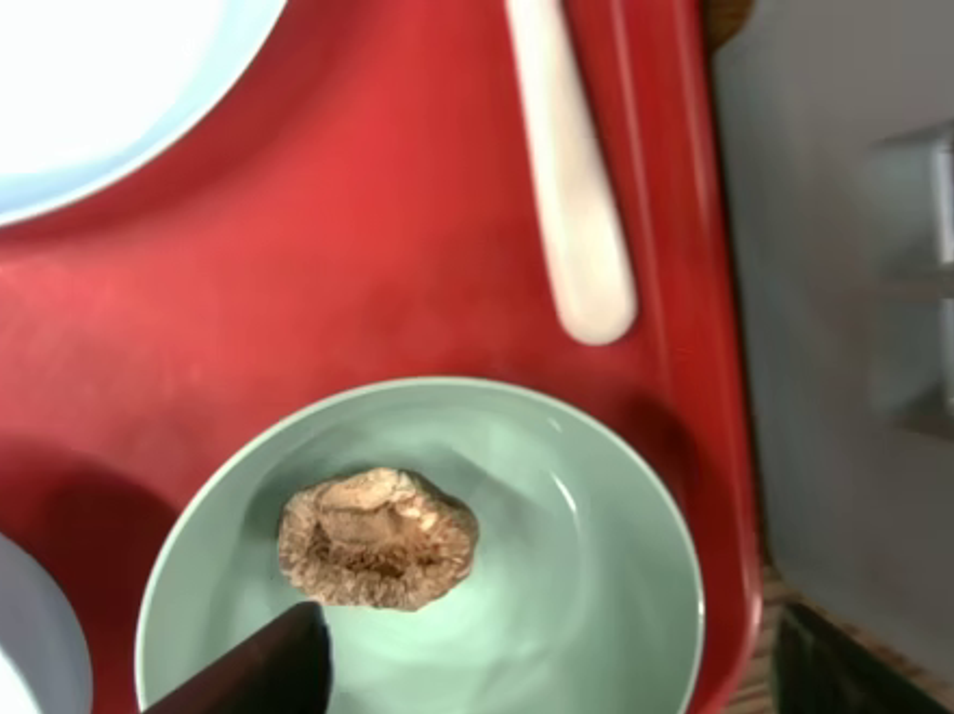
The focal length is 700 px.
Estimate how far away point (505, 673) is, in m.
0.20
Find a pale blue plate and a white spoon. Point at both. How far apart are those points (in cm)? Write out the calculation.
Pale blue plate: pixel (14, 87), depth ≈ 15.4 cm
White spoon: pixel (567, 176), depth ≈ 17.7 cm
Offset across the image ≈ 12.4 cm
Depth offset = 17.7 - 15.4 = 2.3 cm
Straight-line distance = sqrt(offset across the image^2 + depth offset^2) = sqrt(12.4^2 + 2.3^2) = 12.6 cm
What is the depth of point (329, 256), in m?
0.18
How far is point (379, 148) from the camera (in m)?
0.17
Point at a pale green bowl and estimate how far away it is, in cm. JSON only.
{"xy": [608, 487], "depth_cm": 17.4}
